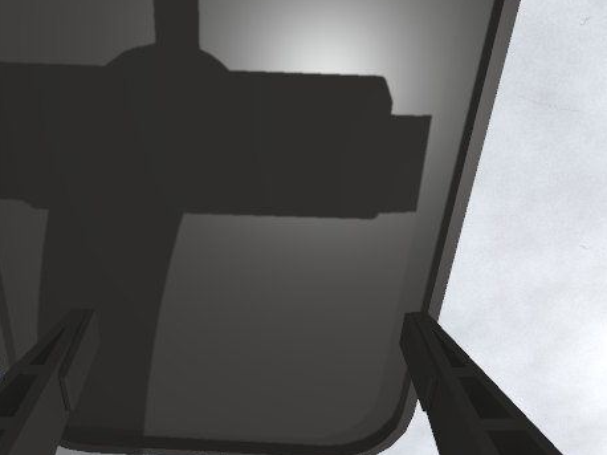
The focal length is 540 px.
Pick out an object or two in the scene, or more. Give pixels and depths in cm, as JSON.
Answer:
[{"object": "tray", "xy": [221, 157], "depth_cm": 21.7}]

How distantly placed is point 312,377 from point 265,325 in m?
0.04

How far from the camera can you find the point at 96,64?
0.651 feet

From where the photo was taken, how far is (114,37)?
19.5cm

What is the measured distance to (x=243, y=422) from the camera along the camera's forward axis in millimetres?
281

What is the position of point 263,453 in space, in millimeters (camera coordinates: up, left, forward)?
(-119, 21, 282)

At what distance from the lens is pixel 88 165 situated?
215mm

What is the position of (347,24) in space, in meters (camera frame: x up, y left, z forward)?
(0.074, -0.016, 0.198)

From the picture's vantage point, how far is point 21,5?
0.618 feet

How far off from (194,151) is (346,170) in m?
0.06

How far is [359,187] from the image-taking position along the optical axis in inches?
8.89

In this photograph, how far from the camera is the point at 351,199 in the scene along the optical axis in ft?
0.75

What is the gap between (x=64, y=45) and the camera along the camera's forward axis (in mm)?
195

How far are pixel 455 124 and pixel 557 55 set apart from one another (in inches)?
1.72
